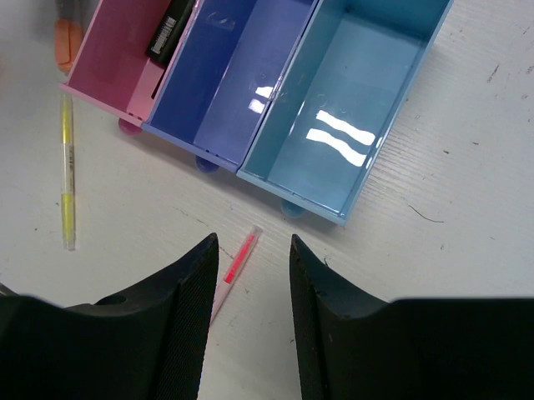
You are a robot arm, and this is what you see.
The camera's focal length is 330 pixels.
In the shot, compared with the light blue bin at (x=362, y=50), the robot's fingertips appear lower.
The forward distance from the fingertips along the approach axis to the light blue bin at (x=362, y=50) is 18.2 centimeters.
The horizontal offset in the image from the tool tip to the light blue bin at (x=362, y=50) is 8.2 centimeters right.
